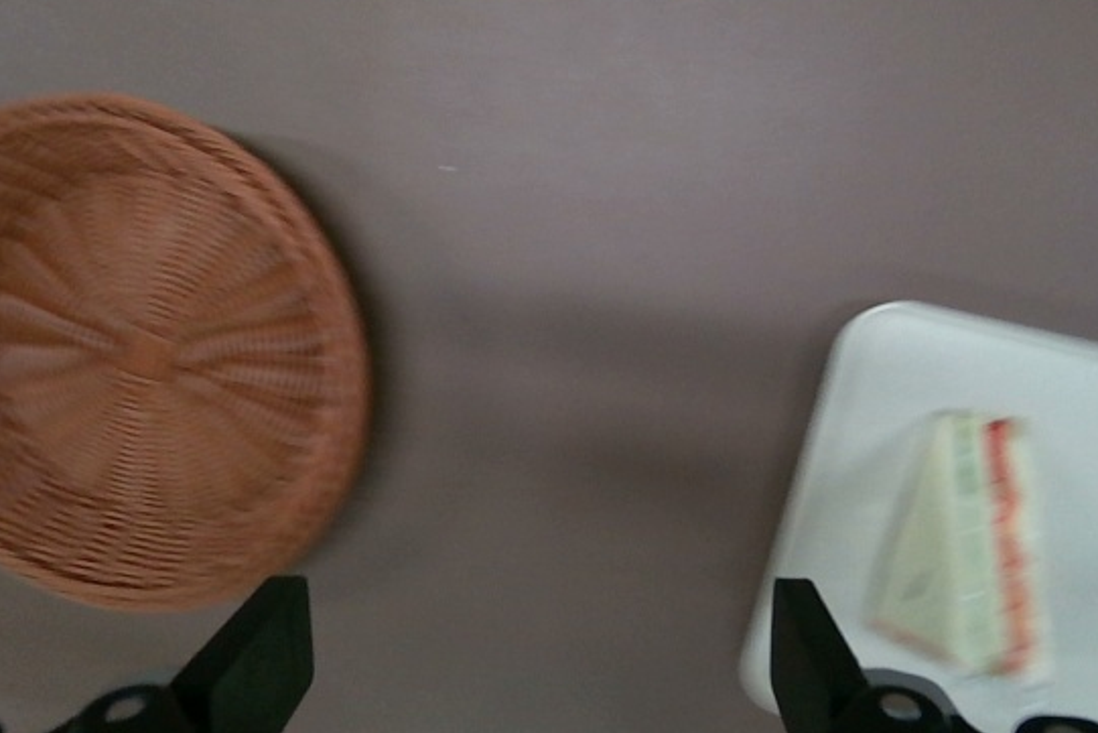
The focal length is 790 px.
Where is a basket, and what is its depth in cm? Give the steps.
Location: (132, 346)
Endpoints: (161, 108), (161, 608)
Size in the image = 608 - 108 = 500 px
Physical size ~ 28.6 cm
Depth = focal length * physical size / size in the image = 790 * 28.6 / 500 = 45.2 cm
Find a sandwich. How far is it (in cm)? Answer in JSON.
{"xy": [961, 547], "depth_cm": 39.7}
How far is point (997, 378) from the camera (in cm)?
44.4
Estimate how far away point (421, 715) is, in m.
0.51
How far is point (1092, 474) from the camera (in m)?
0.45
